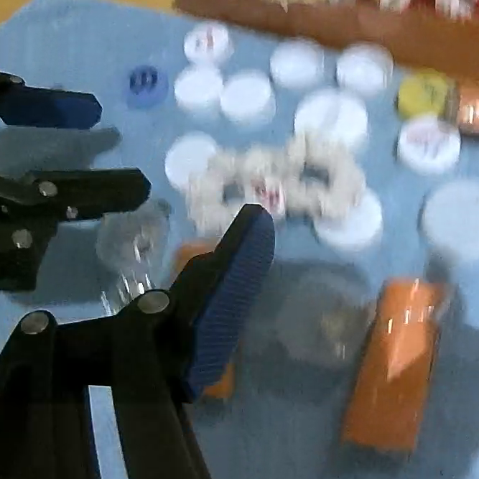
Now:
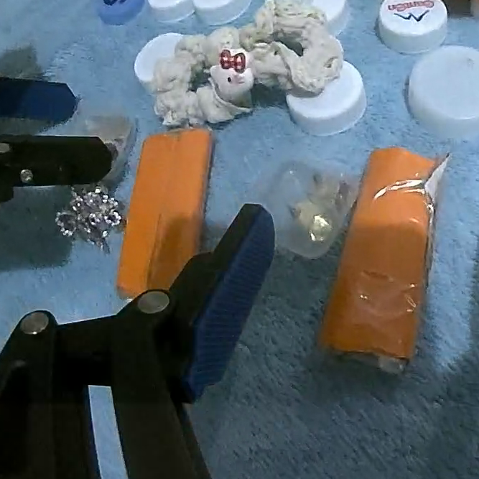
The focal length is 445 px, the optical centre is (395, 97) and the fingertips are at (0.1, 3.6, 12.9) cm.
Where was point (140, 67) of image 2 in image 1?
[170, 168]
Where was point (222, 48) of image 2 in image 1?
[256, 174]
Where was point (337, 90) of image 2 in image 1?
[359, 219]
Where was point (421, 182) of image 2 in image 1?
[428, 309]
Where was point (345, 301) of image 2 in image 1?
[362, 405]
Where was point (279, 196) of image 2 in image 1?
[305, 308]
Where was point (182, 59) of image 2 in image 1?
[215, 175]
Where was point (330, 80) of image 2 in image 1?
[353, 209]
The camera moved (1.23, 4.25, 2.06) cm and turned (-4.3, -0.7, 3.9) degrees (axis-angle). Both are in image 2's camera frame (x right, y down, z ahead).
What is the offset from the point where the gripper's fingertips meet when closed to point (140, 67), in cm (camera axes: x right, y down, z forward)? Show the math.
Match in image 1: (170, 168)
Lens distortion: too large to triangulate
Depth: about 18.5 cm
Right of the camera: about -12.1 cm
Down from the camera: about -1.4 cm
From the fingertips = (right, down, depth) - fingertips = (-12.1, -1.4, 18.5) - (0.1, 3.6, 12.9) = (-12.2, -5.0, 5.6) cm
Between the fingers? no
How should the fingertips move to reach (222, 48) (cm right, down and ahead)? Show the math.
Match in image 1: (256, 174)
Lens distortion: noticeable, but triangulation still works here
Without the rotation = (256, 174) rotated by (4.3, 0.7, -3.9) degrees = (268, 149)
Disparity in y = 149 - 48 = 101 px
Pixels from centre = 149 - 97 = 52 px
Depth = (focal length * move down - pixels from centre * move ahead) / disparity = (445 * 4.25 - 52 * 2.06) / 101 = (1891.25 - 107.12) / 101 = 1784.13 / 101 = 17.7 cm
Right of the camera: about -7.3 cm
Down from the camera: about -2.1 cm
From the fingertips = (right, down, depth) - fingertips = (-7.3, -2.1, 17.7) - (0.1, 3.6, 12.9) = (-7.4, -5.7, 4.8) cm
Between the fingers? no
